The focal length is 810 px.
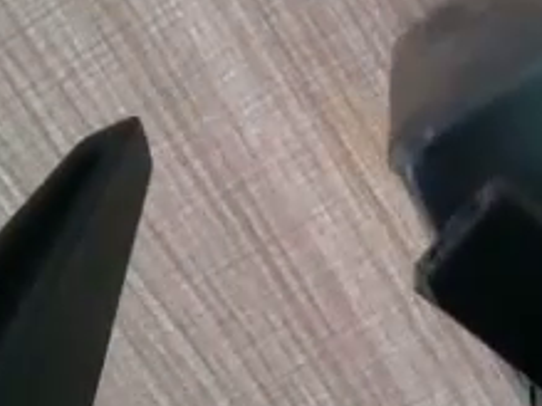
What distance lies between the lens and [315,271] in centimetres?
18.0

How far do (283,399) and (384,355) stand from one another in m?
0.026

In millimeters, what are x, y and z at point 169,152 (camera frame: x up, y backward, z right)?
(11, -178, -21)

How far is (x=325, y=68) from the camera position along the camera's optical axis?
168 mm

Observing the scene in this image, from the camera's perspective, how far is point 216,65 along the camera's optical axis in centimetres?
17.1

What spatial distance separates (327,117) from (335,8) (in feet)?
0.074

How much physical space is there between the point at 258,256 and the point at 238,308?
1.3cm

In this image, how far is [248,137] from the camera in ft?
0.572

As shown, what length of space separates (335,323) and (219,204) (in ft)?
0.122

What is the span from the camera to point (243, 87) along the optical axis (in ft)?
0.564

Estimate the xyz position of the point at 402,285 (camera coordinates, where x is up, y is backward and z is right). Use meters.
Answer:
(-0.018, -0.178, 0.029)

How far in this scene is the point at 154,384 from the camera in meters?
0.193

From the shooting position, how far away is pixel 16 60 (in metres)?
0.177

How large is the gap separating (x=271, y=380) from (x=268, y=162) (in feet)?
0.168

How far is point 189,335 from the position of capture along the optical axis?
0.188m

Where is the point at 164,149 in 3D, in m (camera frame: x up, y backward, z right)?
(0.012, -0.178, -0.022)

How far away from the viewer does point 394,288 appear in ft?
0.586
